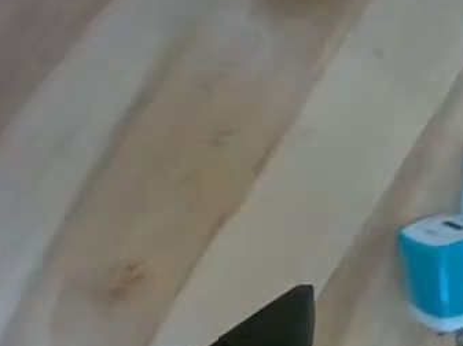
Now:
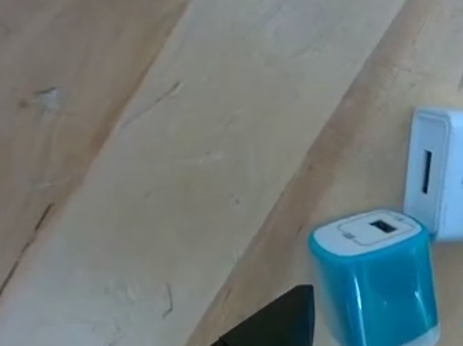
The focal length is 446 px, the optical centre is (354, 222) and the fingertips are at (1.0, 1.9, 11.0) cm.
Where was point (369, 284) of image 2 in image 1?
[450, 265]
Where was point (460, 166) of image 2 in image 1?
out of view
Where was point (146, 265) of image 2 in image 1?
[284, 256]
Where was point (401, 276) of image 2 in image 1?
out of view
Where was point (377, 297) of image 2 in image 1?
[454, 274]
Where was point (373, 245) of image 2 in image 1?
[450, 238]
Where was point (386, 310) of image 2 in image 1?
[460, 284]
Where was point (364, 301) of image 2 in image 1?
[446, 277]
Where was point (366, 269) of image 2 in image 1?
[444, 256]
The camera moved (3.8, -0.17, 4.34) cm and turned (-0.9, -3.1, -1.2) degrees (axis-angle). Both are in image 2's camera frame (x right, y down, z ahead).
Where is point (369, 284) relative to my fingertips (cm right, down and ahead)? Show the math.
In image 1: (450, 265)
Lens distortion: small
With the camera's turn undone = (450, 265) rotated by (0.9, 3.1, 1.2) degrees = (475, 261)
Shift in x = 475 − 369 = 106 px
Pixels from centre = 475 − 354 = 121 px
Depth = (focal length × move right − pixels from centre × move ahead) ÷ shift = (446 × 3.8 − 121 × 4.34) ÷ 106 = (1694.8 − 525.14) ÷ 106 = 1169.66 ÷ 106 = 11.0 cm
Right of the camera = (x − centre x) × depth ÷ focal length = (369 − 354) × 11.0 ÷ 446 = 0.4 cm
Down from the camera = (y − centre y) × depth ÷ focal length = (284 − 222) × 11.0 ÷ 446 = 1.5 cm
From the fingertips = (right, down, depth) − fingertips = (0.4, 1.5, 11.0) − (1.0, 1.9, 11.0) = (-0.6, -0.4, 0.0) cm
If I closed now, would that point be between the fingertips? yes
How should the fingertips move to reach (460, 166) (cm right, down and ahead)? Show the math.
In image 1: out of view, so can't triangulate
Depth ≈ 11.4 cm
Right of the camera = (x − centre x) × depth ÷ focal length = (460 − 354) × 11.4 ÷ 446 = 2.7 cm
Down from the camera = (y − centre y) × depth ÷ focal length = (166 − 222) × 11.4 ÷ 446 = -1.4 cm
From the fingertips = (right, down, depth) − fingertips = (2.7, -1.4, 11.4) − (1.0, 1.9, 11.0) = (1.7, -3.3, 0.4) cm
If I closed now, would that point be between the fingertips? no
